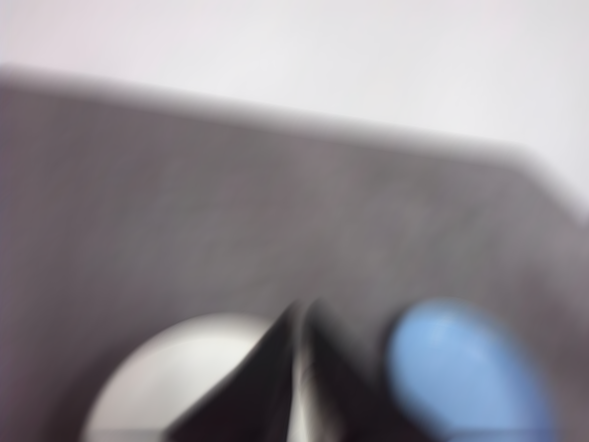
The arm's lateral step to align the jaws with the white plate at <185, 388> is 106 mm left.
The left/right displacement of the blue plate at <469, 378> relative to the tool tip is 197 mm right.
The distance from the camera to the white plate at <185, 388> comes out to 379 mm.
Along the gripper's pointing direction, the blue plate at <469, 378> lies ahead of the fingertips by 294 mm.
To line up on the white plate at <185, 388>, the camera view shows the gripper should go down.
